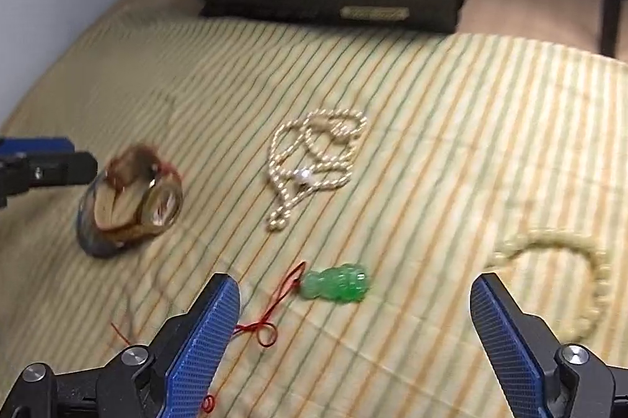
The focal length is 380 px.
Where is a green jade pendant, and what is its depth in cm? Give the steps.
Position in the image: (340, 284)
Opposite edges: (299, 283), (369, 283)
Span in pixels = 369 - 299 = 70 px
Actual span ≈ 3.1 cm
Depth = focal length * actual span / span in pixels = 380 * 3.1 / 70 = 16.8 cm
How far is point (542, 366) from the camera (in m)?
0.068
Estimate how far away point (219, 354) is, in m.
0.090
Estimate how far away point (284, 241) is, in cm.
17.9
